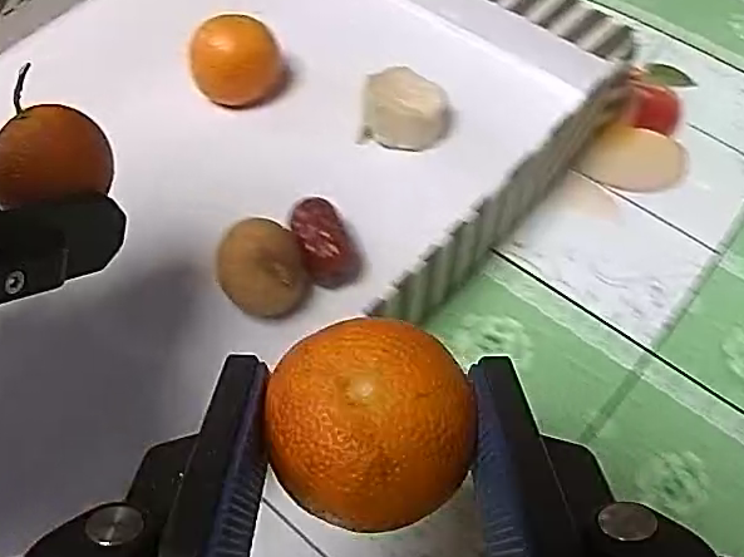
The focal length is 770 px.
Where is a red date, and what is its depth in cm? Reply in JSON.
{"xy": [325, 242], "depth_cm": 22.5}
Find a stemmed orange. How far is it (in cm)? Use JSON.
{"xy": [49, 154], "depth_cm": 16.8}
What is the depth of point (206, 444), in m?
0.09
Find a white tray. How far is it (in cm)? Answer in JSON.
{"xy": [476, 240], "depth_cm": 22.1}
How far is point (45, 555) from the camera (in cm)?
6.9
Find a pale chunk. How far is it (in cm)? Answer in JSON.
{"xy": [407, 108], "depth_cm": 26.0}
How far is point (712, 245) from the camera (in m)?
0.24
